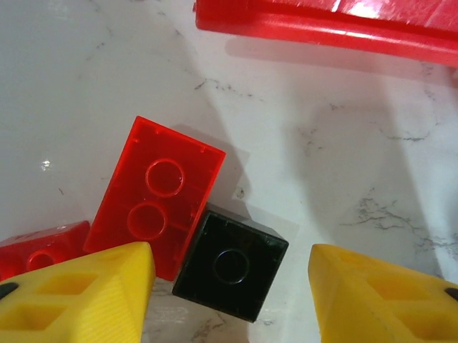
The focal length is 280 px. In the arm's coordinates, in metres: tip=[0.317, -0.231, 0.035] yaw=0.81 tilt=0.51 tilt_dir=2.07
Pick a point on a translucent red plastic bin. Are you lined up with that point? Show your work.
Translucent red plastic bin: pixel (412, 28)
Spot straight below the gripper: (229, 255)
Gap right in the picture ~ 0.059 m
Gap up in the picture ~ 0.077 m
Picture right, in the arm's axes = (cos(yaw), sin(yaw)) = (cos(0.81), sin(0.81)) = (0.689, 0.724)
Picture up, in the arm's axes = (-sin(yaw), cos(yaw)) = (-0.724, 0.689)
Move = gap right * picture right + gap up * picture up = 0.059 * (0.689, 0.724) + 0.077 * (-0.724, 0.689) = (-0.015, 0.096) m
Target = tip + move = (0.317, -0.231) + (-0.015, 0.096) = (0.302, -0.135) m
Distance to move = sqrt((-0.015)**2 + 0.096**2) = 0.097 m
Lined up (within 0.02 m)? 0.097 >= 0.02, so no
